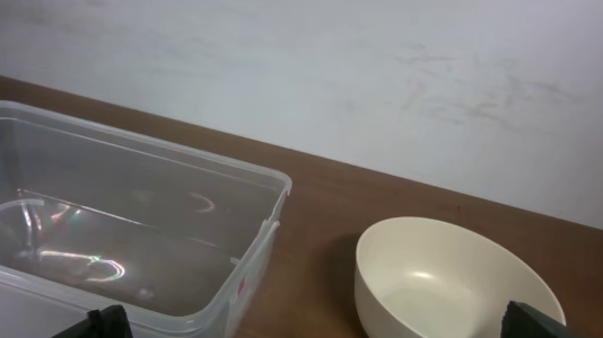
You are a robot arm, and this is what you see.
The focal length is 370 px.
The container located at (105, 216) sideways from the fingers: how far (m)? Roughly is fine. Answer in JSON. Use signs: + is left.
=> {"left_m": 0.22}
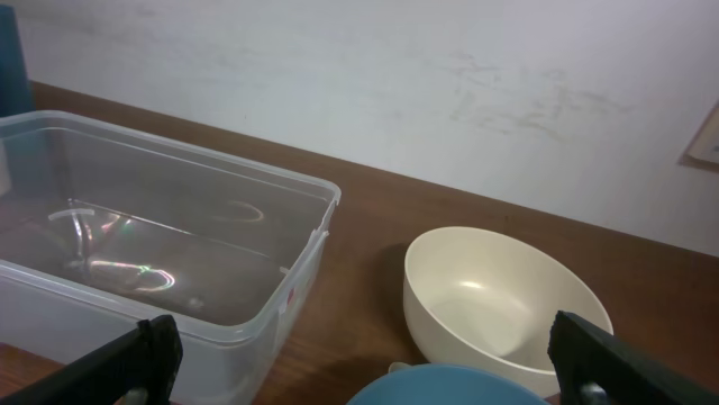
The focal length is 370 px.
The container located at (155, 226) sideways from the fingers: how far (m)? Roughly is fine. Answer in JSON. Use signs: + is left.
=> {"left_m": 0.22}
